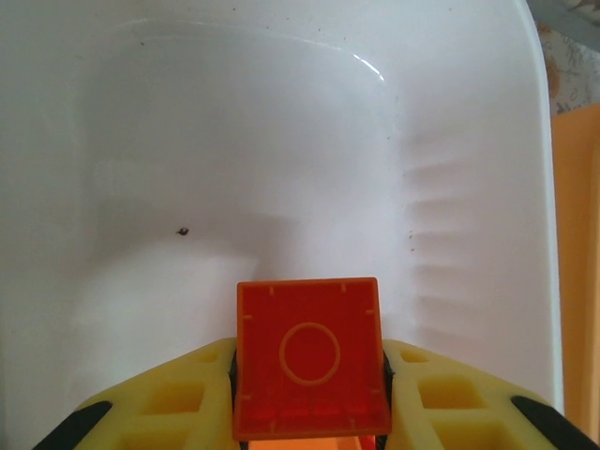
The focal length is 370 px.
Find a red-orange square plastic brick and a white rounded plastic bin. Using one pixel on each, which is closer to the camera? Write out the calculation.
Red-orange square plastic brick: pixel (311, 352), depth ≈ 7.3 cm
White rounded plastic bin: pixel (322, 138), depth ≈ 15.6 cm
Comparison: 7.3 < 15.6
Closer to the camera: red-orange square plastic brick
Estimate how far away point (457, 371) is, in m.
0.072
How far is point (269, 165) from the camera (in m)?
0.145
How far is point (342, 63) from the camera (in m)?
0.155
